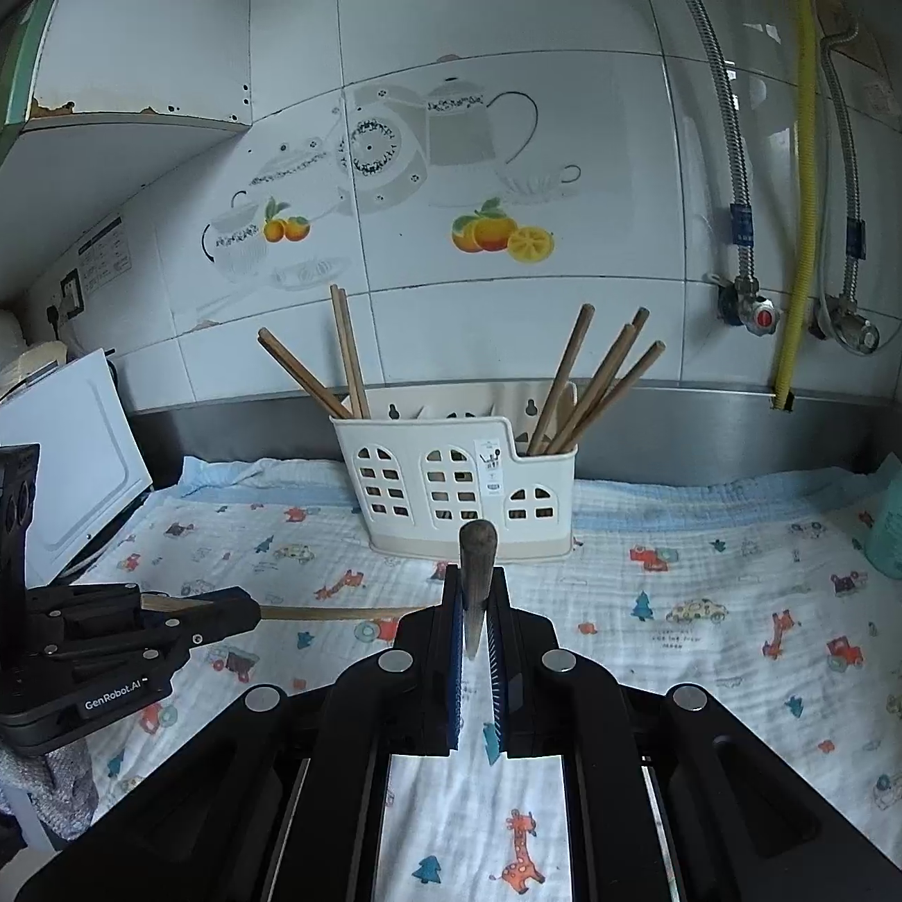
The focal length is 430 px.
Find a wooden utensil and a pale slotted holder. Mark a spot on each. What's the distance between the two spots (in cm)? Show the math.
Wooden utensil: pixel (267, 339), depth ≈ 26.5 cm
Pale slotted holder: pixel (436, 461), depth ≈ 32.8 cm
Offset in the image plane ≈ 14.4 cm
Depth offset = 32.8 − 26.5 = 6.3 cm
Total distance = √(offset in the image plane² + depth offset²) = √(14.4² + 6.3²) = 15.7 cm
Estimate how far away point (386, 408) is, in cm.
37.9
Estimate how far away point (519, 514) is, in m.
0.35
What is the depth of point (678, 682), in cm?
24.3
